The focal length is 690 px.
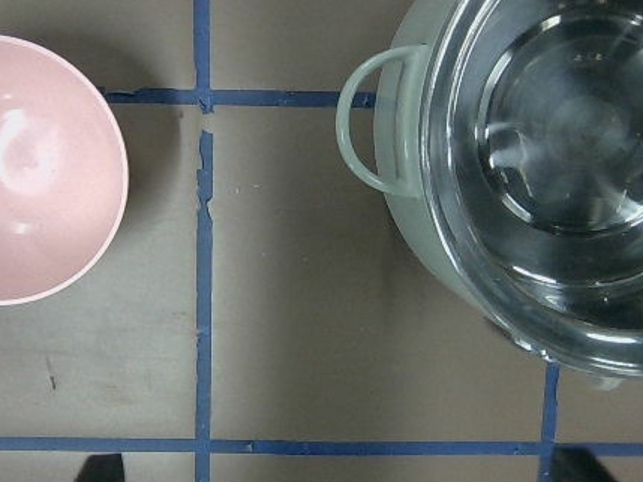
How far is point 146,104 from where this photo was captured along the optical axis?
430 mm

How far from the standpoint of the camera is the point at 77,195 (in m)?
0.422

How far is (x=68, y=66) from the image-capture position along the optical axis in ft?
1.158

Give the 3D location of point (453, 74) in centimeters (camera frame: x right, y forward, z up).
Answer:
(5.9, 31.6, 7.6)

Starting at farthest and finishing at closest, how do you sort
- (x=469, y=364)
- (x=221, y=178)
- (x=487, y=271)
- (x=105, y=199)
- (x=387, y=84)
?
(x=469, y=364) > (x=221, y=178) > (x=105, y=199) > (x=387, y=84) > (x=487, y=271)

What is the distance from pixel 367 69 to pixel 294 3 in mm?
128

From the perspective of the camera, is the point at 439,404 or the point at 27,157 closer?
the point at 27,157

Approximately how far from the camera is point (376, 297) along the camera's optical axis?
465mm

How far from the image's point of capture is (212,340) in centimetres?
46.2

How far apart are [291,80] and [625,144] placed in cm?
20.3

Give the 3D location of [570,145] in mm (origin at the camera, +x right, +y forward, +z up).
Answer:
(145, 415, 56)

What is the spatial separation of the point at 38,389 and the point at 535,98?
0.367 m

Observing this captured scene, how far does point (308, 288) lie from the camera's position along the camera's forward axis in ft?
1.510

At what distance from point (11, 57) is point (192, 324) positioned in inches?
7.83

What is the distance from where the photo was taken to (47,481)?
47.2 centimetres

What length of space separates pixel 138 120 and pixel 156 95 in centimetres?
2.0

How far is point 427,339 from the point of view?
47.3 cm

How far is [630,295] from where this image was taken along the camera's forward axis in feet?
1.329

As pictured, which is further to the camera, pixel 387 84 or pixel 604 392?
pixel 604 392

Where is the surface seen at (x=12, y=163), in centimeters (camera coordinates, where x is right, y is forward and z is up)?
(-19.3, 42.2, 4.8)

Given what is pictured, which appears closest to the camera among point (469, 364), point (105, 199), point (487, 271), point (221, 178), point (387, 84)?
point (487, 271)

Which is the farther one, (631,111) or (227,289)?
(227,289)

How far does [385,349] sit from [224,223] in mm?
137
